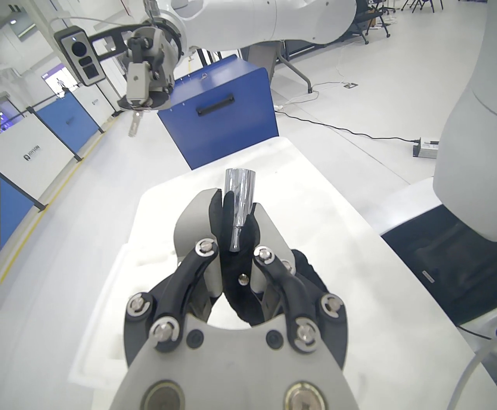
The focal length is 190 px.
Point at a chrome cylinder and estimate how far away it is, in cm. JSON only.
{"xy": [240, 191], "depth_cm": 11.0}
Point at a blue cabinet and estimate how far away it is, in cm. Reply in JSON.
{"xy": [220, 112], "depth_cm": 67.4}
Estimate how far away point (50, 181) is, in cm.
296.3
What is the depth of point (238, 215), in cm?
10.9
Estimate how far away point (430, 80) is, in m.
1.703
